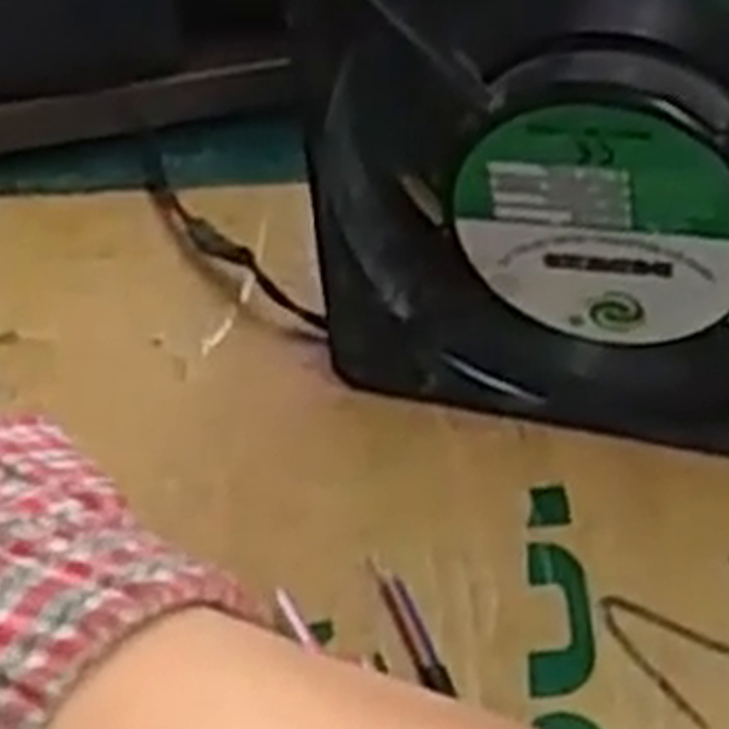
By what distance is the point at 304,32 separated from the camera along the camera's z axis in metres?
0.404

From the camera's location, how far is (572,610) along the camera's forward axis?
0.312 m

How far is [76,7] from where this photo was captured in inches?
15.51

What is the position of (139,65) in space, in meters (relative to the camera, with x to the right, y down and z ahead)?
(-0.058, -0.077, 0.405)

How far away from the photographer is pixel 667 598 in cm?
31.0

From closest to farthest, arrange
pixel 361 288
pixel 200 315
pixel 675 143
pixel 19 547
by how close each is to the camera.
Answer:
pixel 19 547 → pixel 675 143 → pixel 361 288 → pixel 200 315

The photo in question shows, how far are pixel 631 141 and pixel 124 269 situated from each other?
0.153m

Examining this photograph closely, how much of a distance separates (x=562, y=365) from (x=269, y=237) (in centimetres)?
10.1

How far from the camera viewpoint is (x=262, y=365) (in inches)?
14.29

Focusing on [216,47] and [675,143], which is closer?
[675,143]

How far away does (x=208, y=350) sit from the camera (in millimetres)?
365

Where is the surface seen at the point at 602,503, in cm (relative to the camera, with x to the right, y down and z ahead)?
(5.0, 2.9, 32.8)

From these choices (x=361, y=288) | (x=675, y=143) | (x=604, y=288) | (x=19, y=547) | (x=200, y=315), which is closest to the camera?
(x=19, y=547)

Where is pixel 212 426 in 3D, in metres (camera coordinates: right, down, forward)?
(-0.033, 0.014, 0.352)

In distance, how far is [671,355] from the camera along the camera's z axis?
1.115 ft

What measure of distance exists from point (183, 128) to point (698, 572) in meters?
0.190

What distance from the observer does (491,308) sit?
336mm

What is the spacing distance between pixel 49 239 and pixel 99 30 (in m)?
0.054

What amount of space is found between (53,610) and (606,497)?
5.96 inches

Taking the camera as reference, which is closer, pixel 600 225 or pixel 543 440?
pixel 600 225

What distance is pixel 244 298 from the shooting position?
375mm

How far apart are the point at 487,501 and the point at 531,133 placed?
86 mm

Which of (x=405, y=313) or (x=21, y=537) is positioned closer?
(x=21, y=537)
